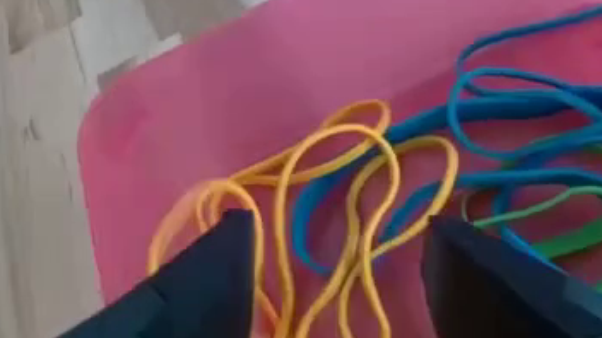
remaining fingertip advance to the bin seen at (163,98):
71mm
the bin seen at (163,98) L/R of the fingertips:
left
